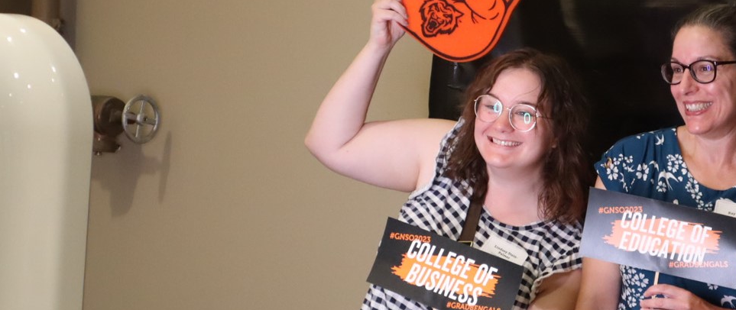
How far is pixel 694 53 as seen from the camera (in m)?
2.13

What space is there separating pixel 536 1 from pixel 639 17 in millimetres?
252

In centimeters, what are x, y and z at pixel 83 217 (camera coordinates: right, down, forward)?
(-22, 5, 91)

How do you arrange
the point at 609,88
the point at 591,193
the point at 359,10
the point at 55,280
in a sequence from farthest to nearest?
the point at 359,10
the point at 609,88
the point at 591,193
the point at 55,280

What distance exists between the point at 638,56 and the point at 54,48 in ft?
6.10

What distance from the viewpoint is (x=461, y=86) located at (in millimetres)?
2747

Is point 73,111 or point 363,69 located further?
point 363,69

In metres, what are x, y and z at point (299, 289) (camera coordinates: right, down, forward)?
(-0.19, 0.37, 3.22)

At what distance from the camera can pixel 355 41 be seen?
3.16 metres

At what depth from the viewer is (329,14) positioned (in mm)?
3199

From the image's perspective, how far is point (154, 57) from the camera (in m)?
3.48

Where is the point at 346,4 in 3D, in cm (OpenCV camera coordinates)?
(-6, -42, 317)

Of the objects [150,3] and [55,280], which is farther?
[150,3]

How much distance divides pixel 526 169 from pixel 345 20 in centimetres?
110

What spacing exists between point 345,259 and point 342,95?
0.85 m

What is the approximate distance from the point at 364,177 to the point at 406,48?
2.42 feet

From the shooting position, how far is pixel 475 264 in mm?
2041

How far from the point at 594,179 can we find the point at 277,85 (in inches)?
48.1

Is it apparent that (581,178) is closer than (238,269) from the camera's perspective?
Yes

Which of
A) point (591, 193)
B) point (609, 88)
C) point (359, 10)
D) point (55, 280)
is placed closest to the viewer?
point (55, 280)

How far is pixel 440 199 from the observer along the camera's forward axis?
7.48 feet

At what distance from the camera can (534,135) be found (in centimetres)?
217

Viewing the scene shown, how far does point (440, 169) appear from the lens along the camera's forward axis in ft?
7.64
